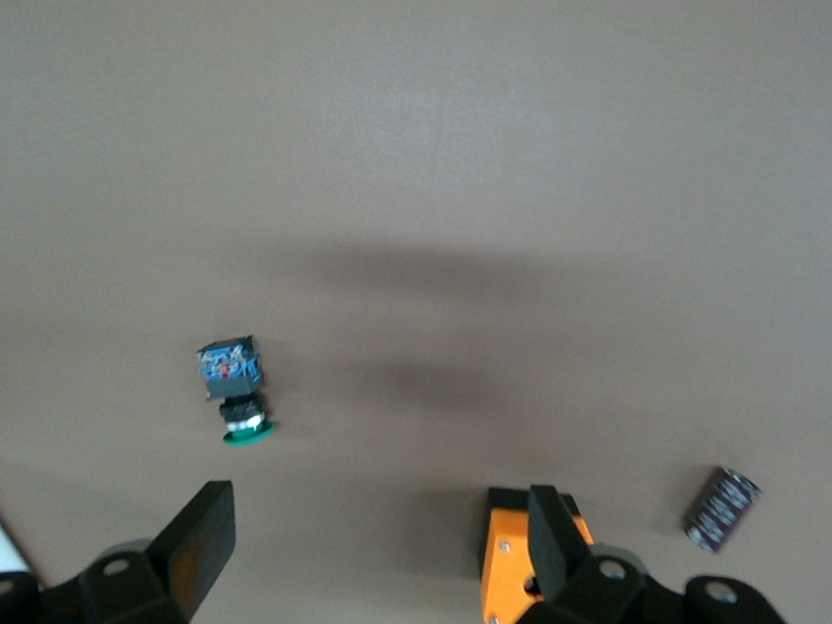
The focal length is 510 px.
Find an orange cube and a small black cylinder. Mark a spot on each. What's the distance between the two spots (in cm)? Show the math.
Orange cube: pixel (514, 572), depth ≈ 36.1 cm
Small black cylinder: pixel (719, 510), depth ≈ 38.8 cm
Difference in the image plane ≈ 16.9 cm
Depth difference = 38.8 − 36.1 = 2.7 cm
Total distance = √(difference in the image plane² + depth difference²) = √(16.9² + 2.7²) = 17.1 cm
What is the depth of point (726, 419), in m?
0.392
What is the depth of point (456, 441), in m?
0.406
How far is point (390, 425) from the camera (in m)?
0.405
